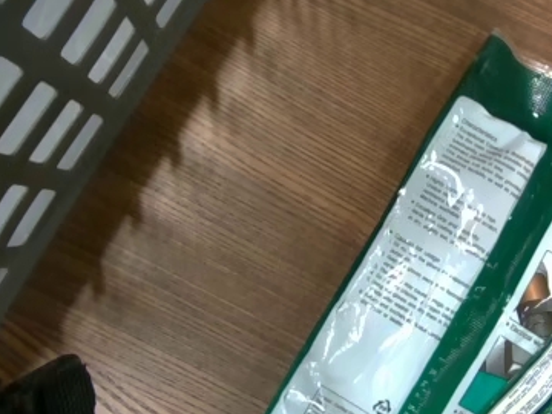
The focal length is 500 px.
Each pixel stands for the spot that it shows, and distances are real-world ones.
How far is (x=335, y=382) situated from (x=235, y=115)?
14.4cm

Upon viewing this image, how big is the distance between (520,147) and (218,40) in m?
0.168

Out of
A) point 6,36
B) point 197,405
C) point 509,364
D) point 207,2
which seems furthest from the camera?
point 207,2

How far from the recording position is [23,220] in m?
0.212

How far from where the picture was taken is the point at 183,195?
26.7 cm

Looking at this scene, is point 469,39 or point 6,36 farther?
point 469,39

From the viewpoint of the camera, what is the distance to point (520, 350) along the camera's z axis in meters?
0.217

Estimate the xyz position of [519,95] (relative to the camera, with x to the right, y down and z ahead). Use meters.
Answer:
(0.127, -0.059, 0.245)

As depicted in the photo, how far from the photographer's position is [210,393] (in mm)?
255

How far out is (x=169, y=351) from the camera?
260 mm

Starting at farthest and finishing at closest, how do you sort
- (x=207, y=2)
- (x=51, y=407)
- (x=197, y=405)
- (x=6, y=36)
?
(x=207, y=2) > (x=197, y=405) > (x=6, y=36) > (x=51, y=407)

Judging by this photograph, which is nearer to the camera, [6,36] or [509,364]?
[6,36]

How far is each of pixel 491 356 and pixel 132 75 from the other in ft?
0.671

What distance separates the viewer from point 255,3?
274mm

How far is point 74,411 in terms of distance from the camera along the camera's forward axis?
94mm

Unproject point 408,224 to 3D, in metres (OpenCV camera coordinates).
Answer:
(0.064, 0.009, 0.235)

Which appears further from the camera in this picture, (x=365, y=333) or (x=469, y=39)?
(x=469, y=39)

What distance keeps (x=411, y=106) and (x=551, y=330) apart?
13.2 cm

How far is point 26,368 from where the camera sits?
26.9 centimetres

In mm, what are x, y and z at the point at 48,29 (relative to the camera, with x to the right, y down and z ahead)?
(-66, -52, 158)

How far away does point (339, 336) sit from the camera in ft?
0.763

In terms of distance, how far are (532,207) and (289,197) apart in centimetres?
12.2

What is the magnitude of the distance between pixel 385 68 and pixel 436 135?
4.8 cm
